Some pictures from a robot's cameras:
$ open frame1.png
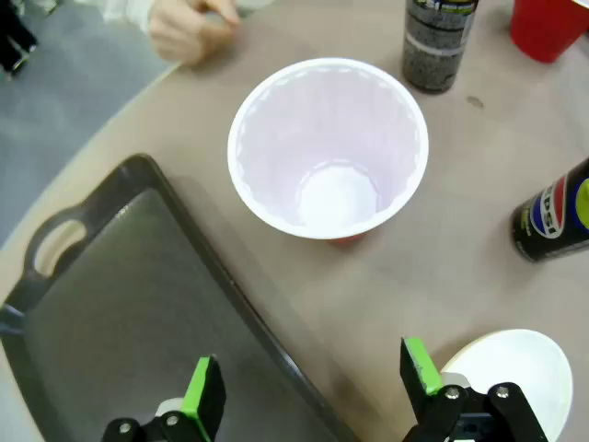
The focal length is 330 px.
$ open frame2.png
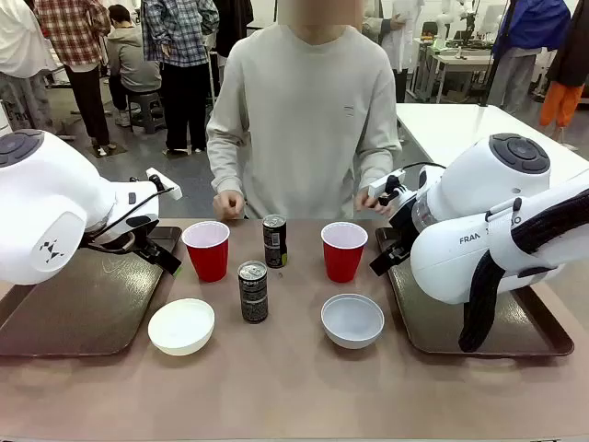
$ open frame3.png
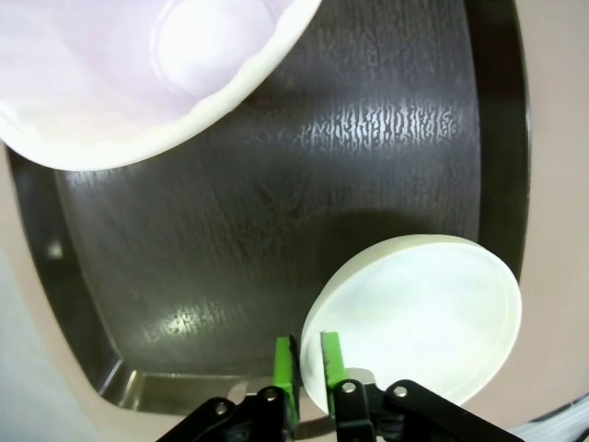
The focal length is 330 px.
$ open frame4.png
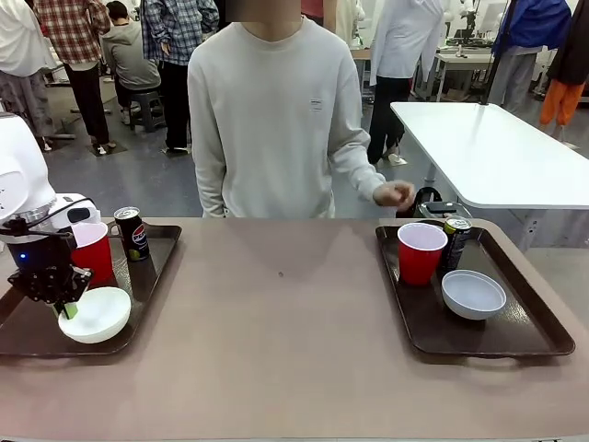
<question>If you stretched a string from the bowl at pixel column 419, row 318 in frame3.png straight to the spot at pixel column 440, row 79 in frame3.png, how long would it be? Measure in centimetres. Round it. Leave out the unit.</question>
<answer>12</answer>
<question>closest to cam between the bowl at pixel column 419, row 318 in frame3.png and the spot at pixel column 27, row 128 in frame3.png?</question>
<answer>spot at pixel column 27, row 128 in frame3.png</answer>
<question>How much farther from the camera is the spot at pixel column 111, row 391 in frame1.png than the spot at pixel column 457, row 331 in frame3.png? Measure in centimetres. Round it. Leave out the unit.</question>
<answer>9</answer>
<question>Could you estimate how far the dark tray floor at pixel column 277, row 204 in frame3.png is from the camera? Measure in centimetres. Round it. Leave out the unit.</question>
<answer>17</answer>
